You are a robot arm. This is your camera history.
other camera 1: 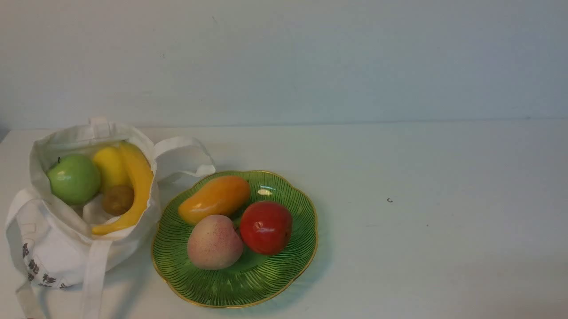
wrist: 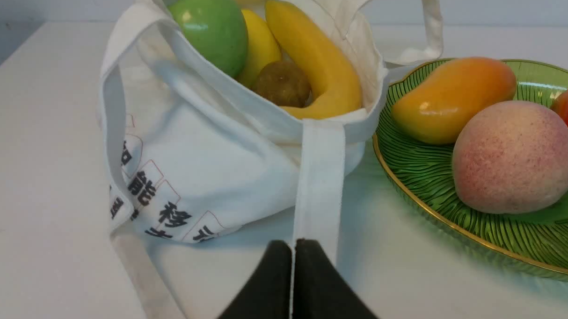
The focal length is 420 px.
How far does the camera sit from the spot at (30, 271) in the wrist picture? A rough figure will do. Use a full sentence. The spot at (30, 271) in the wrist picture is at a depth of 0.27 m.
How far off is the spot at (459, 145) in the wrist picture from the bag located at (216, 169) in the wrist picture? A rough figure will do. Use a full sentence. In the real scene, the bag located at (216, 169) in the wrist picture and the spot at (459, 145) in the wrist picture are separated by 0.17 m, point to point.
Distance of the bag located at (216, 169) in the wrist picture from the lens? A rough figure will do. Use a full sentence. The camera sees the bag located at (216, 169) in the wrist picture at a depth of 0.25 m.
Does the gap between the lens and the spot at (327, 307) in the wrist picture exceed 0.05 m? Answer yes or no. Yes
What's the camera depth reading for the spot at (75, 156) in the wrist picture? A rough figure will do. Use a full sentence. The camera is separated from the spot at (75, 156) in the wrist picture by 0.36 m.
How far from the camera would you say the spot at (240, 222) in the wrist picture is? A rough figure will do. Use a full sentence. The spot at (240, 222) in the wrist picture has a depth from the camera of 0.26 m.
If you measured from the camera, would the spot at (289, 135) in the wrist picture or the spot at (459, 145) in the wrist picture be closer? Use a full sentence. Comparing how far the spot at (289, 135) in the wrist picture and the spot at (459, 145) in the wrist picture are from the camera, the nearer is the spot at (289, 135) in the wrist picture.
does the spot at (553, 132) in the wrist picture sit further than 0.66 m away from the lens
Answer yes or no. No
